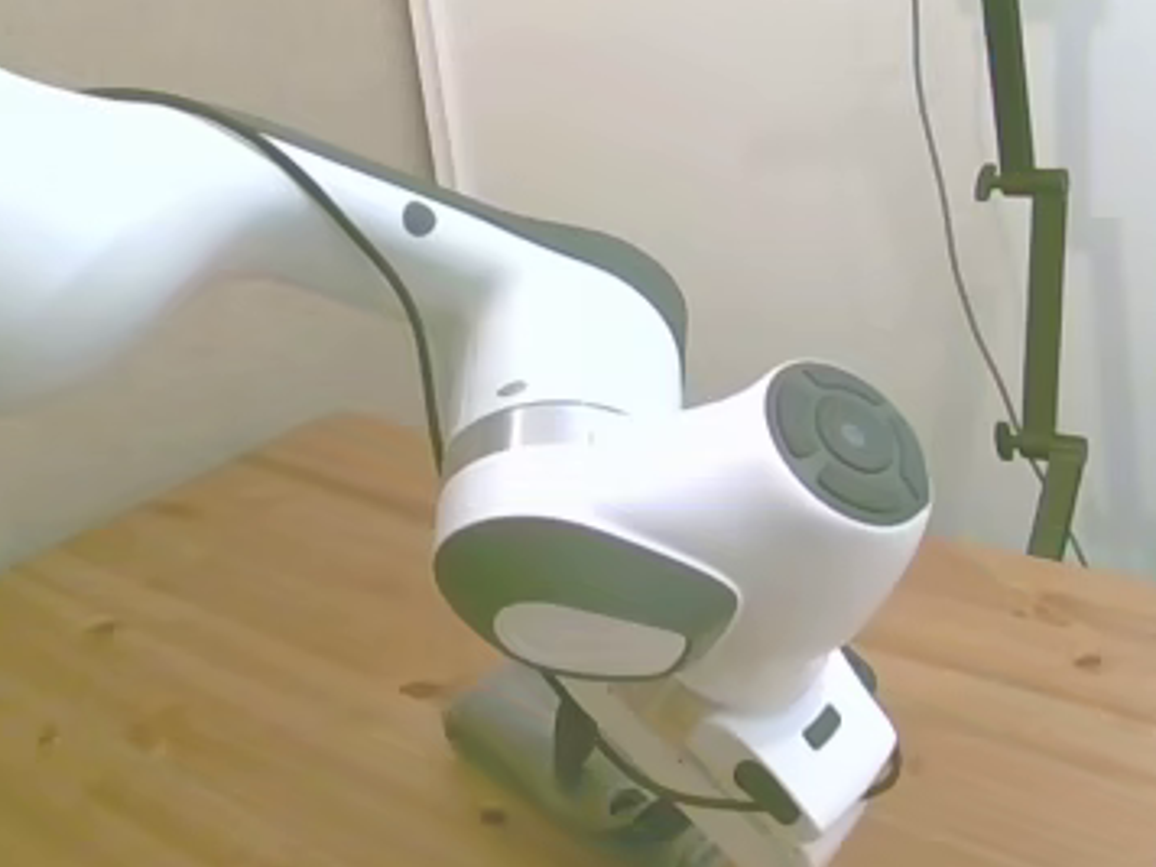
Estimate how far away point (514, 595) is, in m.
0.442
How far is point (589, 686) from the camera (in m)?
0.614
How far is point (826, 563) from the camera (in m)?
0.441
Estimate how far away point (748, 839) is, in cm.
57.5
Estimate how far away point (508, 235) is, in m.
0.517
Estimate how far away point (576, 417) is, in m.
0.462
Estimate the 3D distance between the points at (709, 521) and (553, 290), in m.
0.116
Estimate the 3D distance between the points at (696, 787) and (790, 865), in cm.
5.2
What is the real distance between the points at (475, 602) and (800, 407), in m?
0.134
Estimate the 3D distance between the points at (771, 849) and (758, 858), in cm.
1.4
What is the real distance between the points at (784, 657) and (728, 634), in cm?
2.7
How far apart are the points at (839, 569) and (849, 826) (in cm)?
16.9
